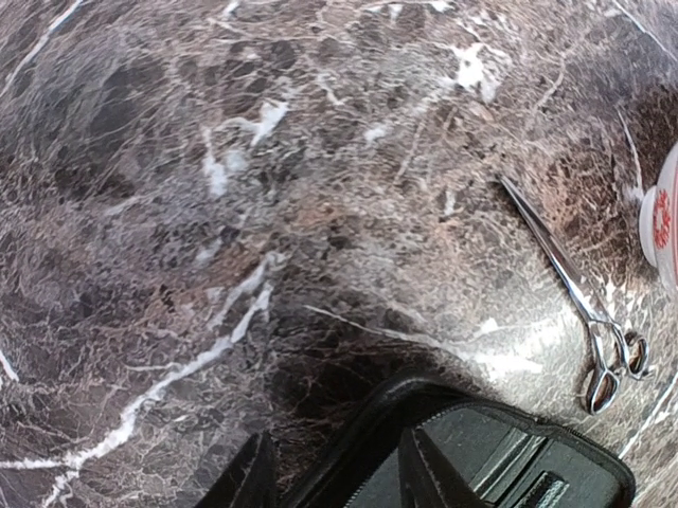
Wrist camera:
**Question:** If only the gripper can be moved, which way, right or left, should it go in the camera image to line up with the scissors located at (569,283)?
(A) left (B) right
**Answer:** B

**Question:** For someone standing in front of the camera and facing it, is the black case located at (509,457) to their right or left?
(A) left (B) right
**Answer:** A

